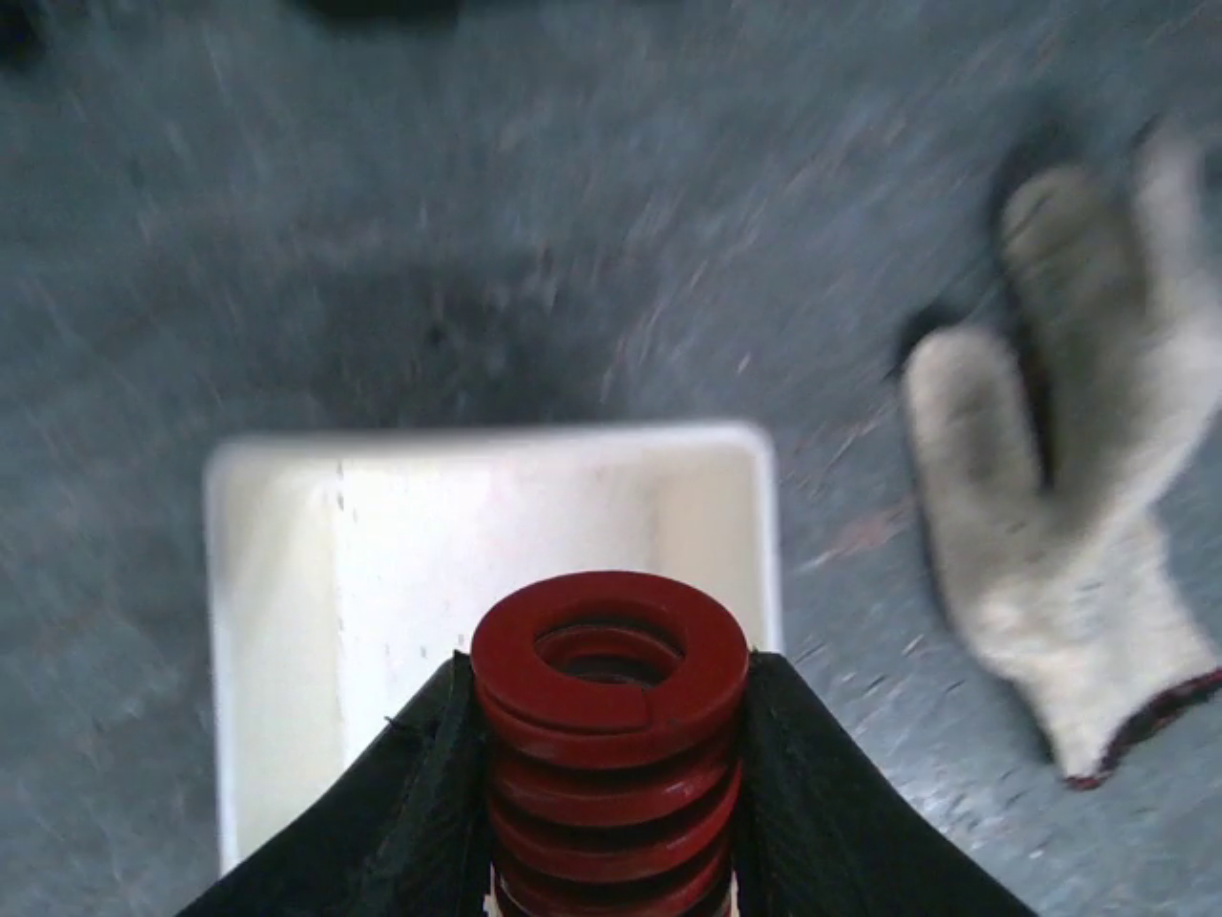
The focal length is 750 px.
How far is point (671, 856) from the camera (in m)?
0.079
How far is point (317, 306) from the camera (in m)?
0.214
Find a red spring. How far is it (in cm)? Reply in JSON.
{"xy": [569, 648], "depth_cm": 9.6}
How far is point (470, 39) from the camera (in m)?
0.224
